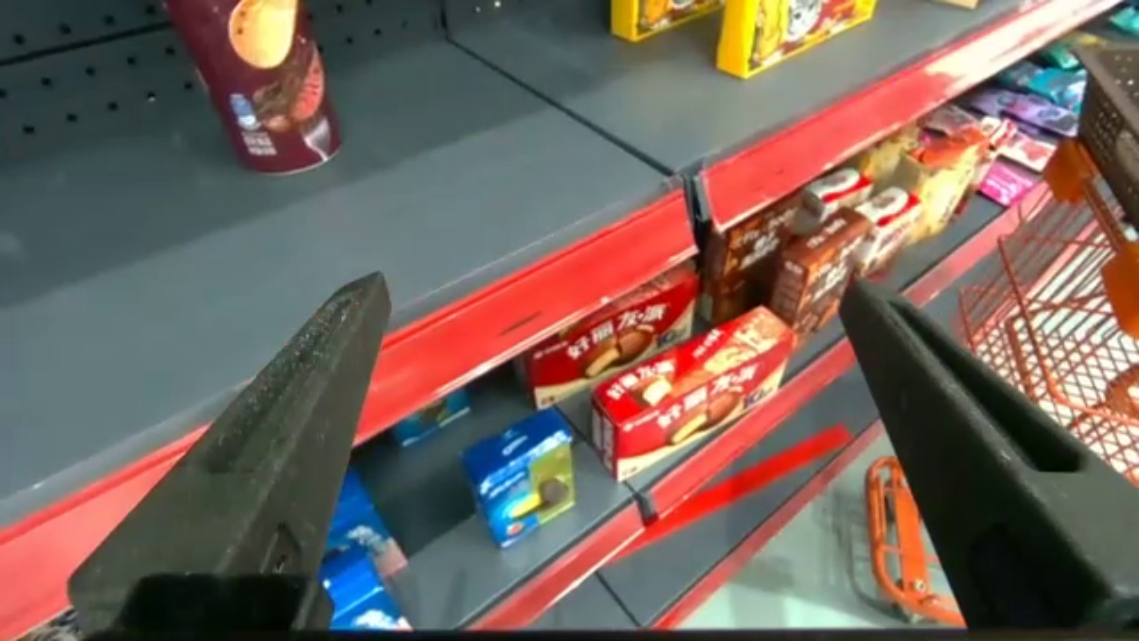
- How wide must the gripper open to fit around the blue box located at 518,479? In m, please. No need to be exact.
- 0.10 meters
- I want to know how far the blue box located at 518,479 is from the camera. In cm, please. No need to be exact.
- 53 centimeters
